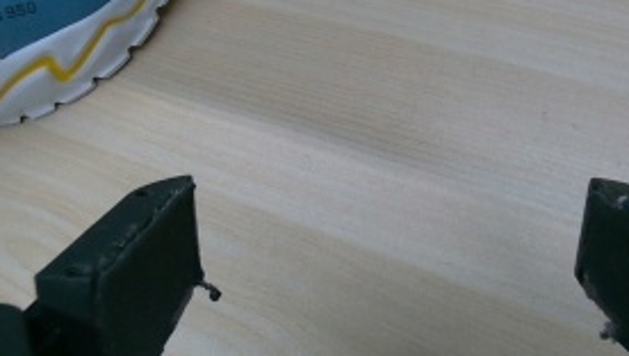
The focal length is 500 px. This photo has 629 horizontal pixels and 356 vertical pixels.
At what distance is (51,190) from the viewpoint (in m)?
0.190

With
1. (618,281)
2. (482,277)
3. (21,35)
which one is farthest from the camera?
(21,35)

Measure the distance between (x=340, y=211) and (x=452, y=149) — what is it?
42mm

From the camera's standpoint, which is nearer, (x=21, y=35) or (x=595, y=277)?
(x=595, y=277)

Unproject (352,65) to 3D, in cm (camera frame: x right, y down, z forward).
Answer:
(1.4, -4.2, 18.6)

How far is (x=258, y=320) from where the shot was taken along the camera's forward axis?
153mm

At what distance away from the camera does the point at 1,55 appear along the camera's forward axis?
0.606 feet

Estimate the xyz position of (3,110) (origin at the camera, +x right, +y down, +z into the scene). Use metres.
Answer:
(-0.121, -0.026, 0.199)

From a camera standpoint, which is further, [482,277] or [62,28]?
[62,28]

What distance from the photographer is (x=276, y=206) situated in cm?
16.8

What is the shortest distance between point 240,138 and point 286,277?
55mm

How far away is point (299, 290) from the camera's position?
0.506 ft

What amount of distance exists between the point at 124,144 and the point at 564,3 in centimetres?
17.4

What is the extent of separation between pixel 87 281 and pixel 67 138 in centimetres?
15.4

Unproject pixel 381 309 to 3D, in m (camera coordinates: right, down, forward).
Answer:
(0.020, 0.039, 0.146)

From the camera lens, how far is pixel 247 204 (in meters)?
0.170

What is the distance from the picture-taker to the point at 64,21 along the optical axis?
18.8 cm

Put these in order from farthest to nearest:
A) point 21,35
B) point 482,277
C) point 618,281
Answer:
point 21,35, point 482,277, point 618,281

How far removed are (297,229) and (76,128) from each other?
0.102m

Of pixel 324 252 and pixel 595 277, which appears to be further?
pixel 324 252

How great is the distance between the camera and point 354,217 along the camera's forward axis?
16.0 centimetres

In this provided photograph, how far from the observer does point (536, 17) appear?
0.584 ft

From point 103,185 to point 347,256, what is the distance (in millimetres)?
95
